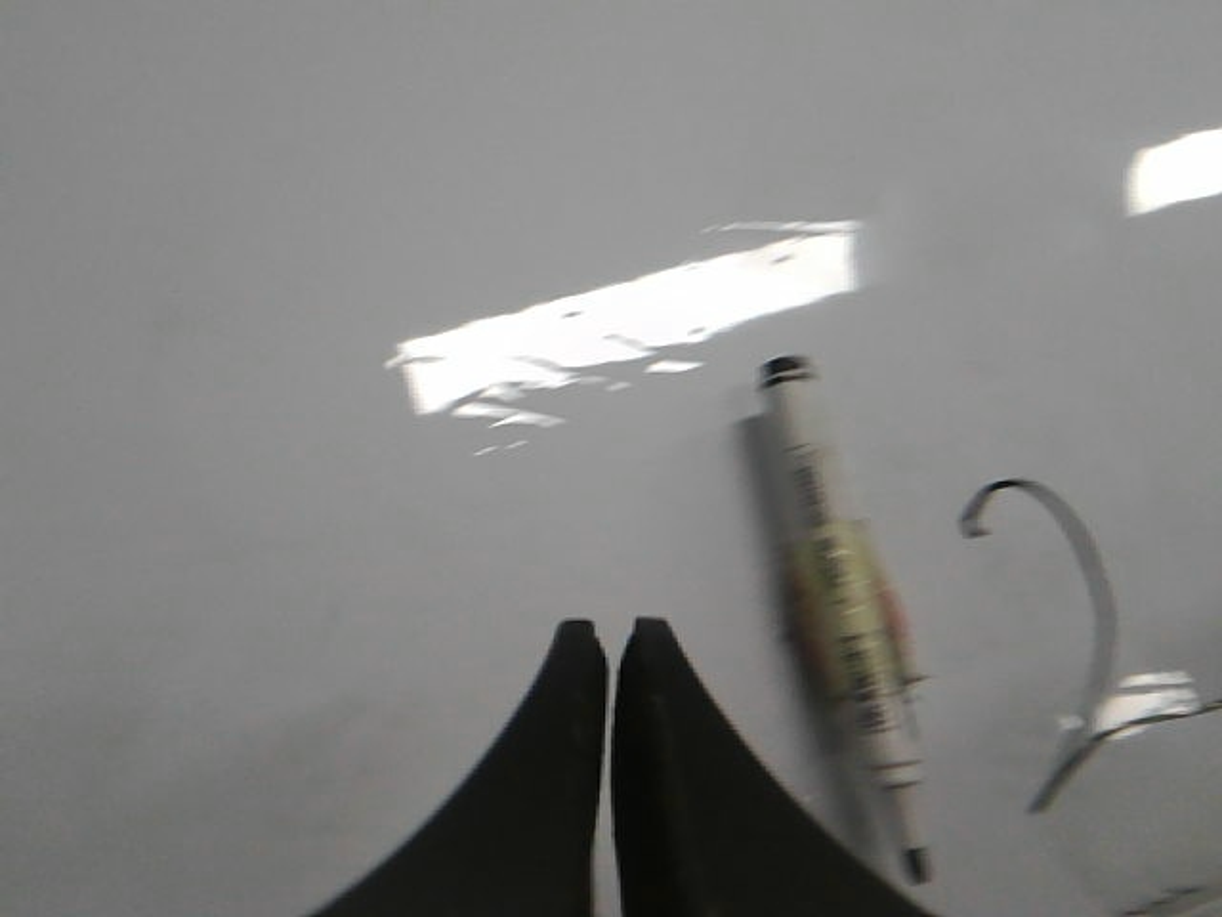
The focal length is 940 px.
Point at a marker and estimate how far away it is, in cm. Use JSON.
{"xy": [850, 619], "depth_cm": 23.5}
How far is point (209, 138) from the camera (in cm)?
28.0
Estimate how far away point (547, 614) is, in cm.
24.4
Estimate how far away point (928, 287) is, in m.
0.307
